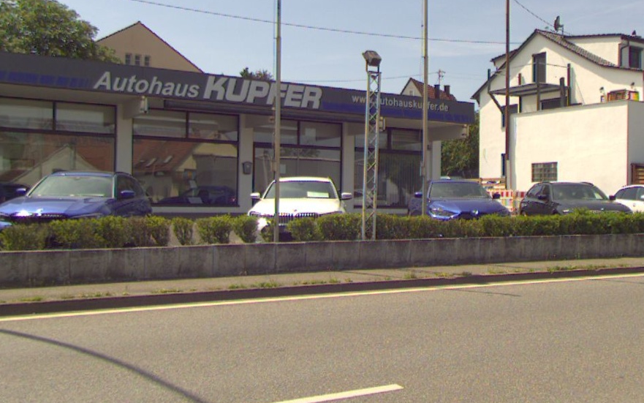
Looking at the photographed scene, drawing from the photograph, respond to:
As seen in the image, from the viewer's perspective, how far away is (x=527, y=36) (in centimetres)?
4130

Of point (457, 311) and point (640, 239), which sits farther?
point (640, 239)

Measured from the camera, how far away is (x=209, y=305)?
8309 millimetres

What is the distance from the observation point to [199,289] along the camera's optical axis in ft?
29.6

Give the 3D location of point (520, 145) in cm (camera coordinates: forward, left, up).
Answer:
(3573, -991, 272)

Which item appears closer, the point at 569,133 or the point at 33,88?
the point at 33,88

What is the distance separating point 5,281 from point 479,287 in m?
6.20

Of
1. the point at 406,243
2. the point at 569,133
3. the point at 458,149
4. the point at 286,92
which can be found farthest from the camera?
the point at 458,149

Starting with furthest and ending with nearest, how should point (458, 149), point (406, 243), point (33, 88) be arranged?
1. point (458, 149)
2. point (33, 88)
3. point (406, 243)

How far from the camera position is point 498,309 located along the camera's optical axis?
8.28 metres

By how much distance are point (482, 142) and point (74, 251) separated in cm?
3757

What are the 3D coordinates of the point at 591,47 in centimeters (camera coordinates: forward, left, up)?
(3870, -1462, 806)

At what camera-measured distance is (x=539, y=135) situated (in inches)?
1365

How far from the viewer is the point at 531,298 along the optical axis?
30.3 feet

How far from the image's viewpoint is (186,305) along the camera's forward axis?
27.4 ft

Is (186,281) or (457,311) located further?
(186,281)

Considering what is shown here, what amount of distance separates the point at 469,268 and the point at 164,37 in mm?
49335

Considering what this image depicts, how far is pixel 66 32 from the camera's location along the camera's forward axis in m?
43.7

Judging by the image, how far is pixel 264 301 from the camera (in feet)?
28.3

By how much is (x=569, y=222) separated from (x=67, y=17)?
35.1 m

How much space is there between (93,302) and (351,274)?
355 cm

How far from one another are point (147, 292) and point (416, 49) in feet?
22.6

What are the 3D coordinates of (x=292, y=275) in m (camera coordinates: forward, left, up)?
(10.09, 0.42, -0.99)
